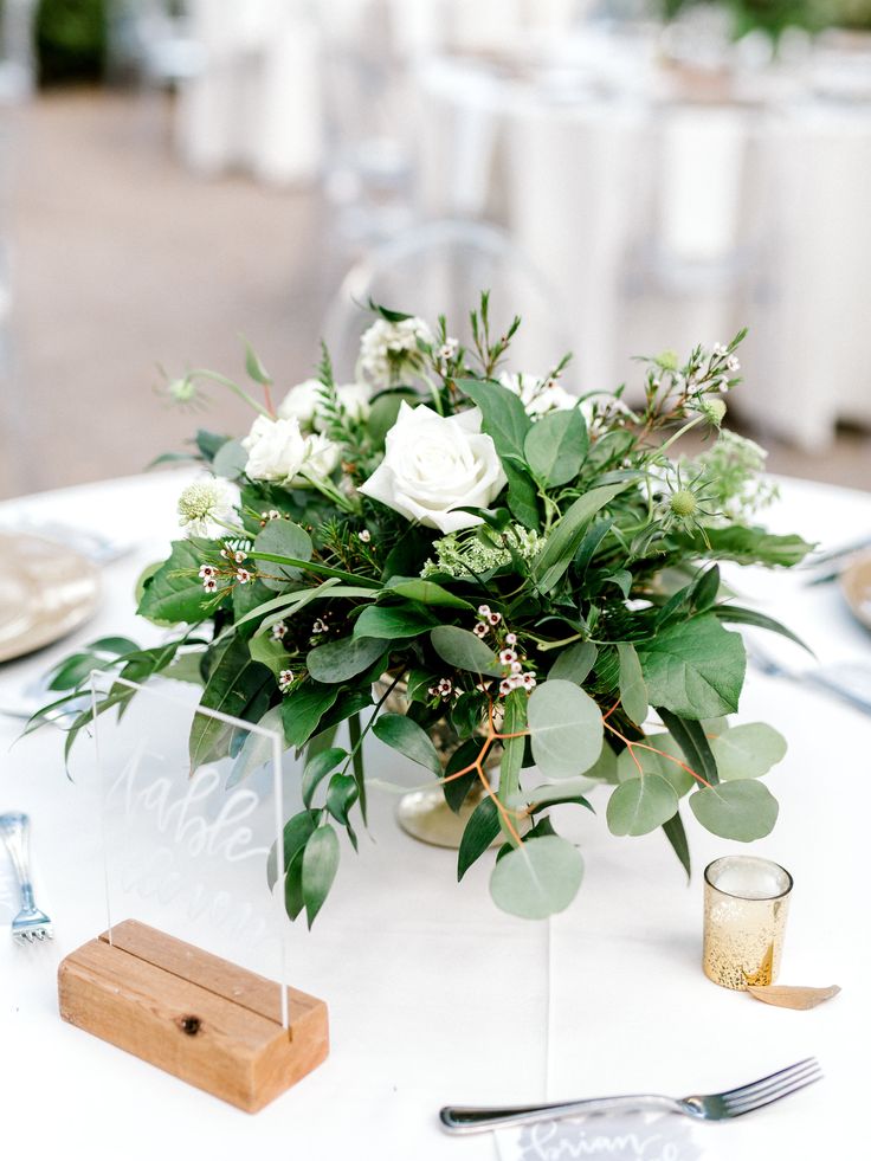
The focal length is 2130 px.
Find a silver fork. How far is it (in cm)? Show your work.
Pixel: (642, 1102)
Edge pixels: (443, 1123), (819, 1077)
Apparent span = √((819 - 443)² + (1123 - 1077)²) = 379 px
Real span ≈ 18.5 cm
Depth = focal length × real span / apparent span = 2130 × 18.5 / 379 = 104.0 cm
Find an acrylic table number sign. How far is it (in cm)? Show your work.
Pixel: (193, 901)
Edge pixels: (157, 684), (225, 1100)
Apparent span = √((225 - 157)² + (1100 - 684)²) = 422 px
Real span ≈ 21.4 cm
Depth = focal length × real span / apparent span = 2130 × 21.4 / 422 = 108.0 cm
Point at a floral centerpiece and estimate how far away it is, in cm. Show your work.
Pixel: (475, 597)
Edge pixels: (173, 549), (776, 626)
Apparent span = √((776 - 173)² + (626 - 549)²) = 608 px
Real span ≈ 33.2 cm
Depth = focal length × real span / apparent span = 2130 × 33.2 / 608 = 116.3 cm
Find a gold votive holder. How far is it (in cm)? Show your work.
Pixel: (744, 920)
Edge pixels: (739, 989), (749, 855)
Apparent span = √((749 - 739)² + (989 - 855)²) = 134 px
Real span ≈ 7.1 cm
Depth = focal length × real span / apparent span = 2130 × 7.1 / 134 = 112.9 cm
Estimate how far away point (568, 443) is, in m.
1.195
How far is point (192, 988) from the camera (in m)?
1.071
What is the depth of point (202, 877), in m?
1.099
